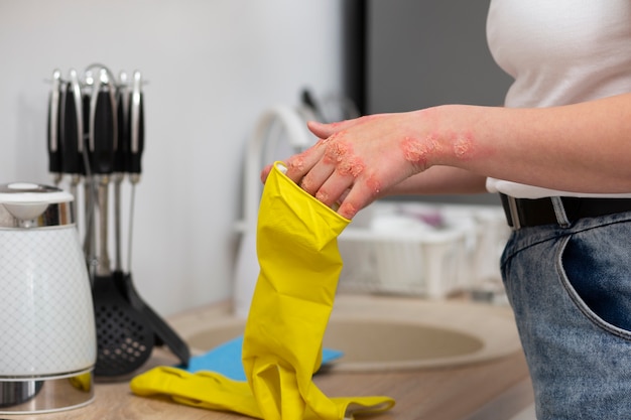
Tell me the distance between the kitchen sink seen at 382,333 and the yellow rubber glove seen at 279,321. Report lengths in metres. Round it. Format: JSON
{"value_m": 0.7}
How far is the white dish rack seen at 422,248 from the blue cloth seen at 233,360, in metres? Round it. Format: JSON
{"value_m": 0.6}
how much farther is the white dish rack seen at 422,248 compared to the blue cloth seen at 233,360
Report lengths in metres. Round it. Format: JSON
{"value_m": 0.5}
I'd like to know which is nearer the camera: the kitchen sink or the surface at 296,189. Format: JSON
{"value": "surface at 296,189"}
